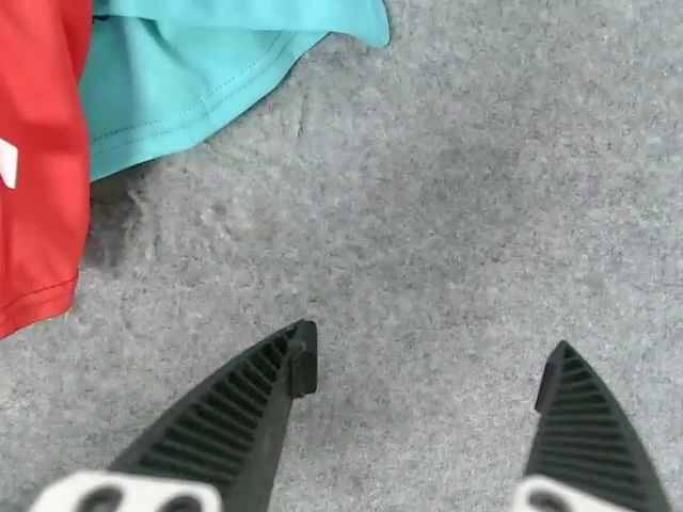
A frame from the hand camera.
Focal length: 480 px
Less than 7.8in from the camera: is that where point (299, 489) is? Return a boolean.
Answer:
False
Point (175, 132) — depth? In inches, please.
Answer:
10.0in.
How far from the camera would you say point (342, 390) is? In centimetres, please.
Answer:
28.6cm.
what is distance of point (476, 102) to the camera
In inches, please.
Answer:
11.1in.
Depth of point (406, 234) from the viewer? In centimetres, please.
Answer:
28.3cm.
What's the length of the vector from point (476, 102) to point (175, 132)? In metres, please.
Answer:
0.170m.
